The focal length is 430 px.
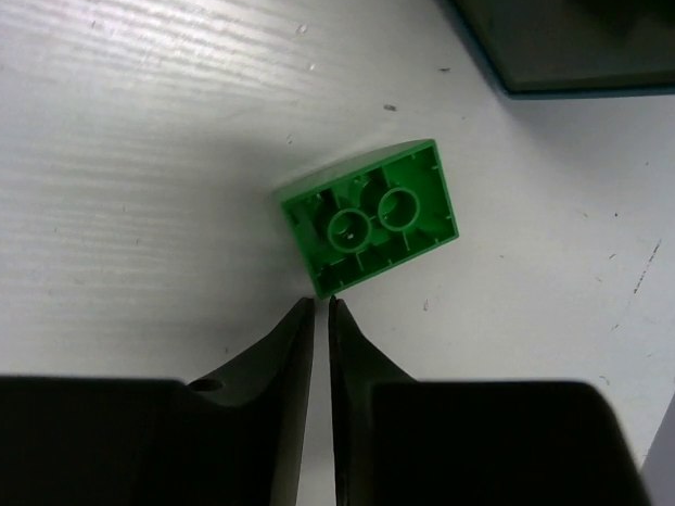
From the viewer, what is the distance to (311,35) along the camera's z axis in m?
0.125

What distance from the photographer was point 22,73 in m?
0.109

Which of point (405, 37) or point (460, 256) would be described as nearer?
point (405, 37)

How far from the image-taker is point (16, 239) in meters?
0.120

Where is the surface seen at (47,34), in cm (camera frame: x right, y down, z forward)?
(-7.4, -5.5, 10.8)

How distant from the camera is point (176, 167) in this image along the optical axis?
0.412 ft

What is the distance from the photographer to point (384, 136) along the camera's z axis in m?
0.139

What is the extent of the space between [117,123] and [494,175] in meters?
0.124

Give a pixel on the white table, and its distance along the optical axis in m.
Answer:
(122, 157), 0.121 m

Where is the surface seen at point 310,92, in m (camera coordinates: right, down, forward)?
(-0.008, -0.048, 0.129)

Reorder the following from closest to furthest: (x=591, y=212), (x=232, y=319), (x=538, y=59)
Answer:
(x=538, y=59) → (x=232, y=319) → (x=591, y=212)

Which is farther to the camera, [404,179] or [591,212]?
[591,212]

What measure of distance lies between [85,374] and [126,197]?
6.0cm

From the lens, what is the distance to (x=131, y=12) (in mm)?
111

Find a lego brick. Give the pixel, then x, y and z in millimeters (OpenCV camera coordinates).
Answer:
(370, 217), at (10, -10, 125)

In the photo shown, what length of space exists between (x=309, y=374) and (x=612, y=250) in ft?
0.453

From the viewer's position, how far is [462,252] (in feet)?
0.525

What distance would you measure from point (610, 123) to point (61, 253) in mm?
195

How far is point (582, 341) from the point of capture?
7.54 inches
